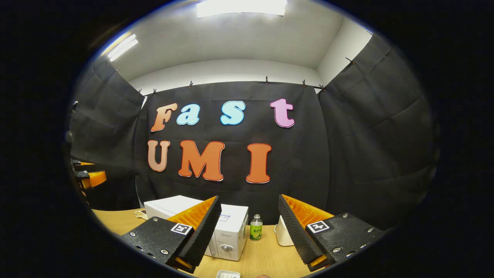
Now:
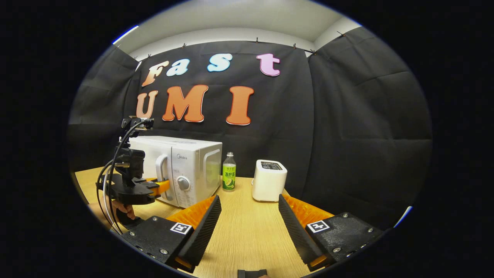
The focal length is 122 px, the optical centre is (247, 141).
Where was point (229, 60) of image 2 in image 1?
[243, 110]
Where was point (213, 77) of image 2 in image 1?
[228, 132]
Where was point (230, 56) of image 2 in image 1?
[243, 105]
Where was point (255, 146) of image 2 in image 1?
[275, 200]
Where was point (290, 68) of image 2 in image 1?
[303, 112]
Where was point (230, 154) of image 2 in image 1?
[257, 216]
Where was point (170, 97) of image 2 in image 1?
[184, 152]
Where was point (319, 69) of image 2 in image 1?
[330, 110]
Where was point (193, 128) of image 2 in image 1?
[212, 185]
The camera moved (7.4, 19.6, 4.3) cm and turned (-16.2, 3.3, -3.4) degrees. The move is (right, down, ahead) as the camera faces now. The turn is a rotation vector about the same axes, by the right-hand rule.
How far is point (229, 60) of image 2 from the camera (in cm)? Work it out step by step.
Match in image 1: (243, 110)
Lens distortion: too large to triangulate
Depth ≈ 71.8 cm
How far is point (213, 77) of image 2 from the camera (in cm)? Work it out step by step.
Match in image 1: (228, 132)
Lens distortion: too large to triangulate
Depth ≈ 72.2 cm
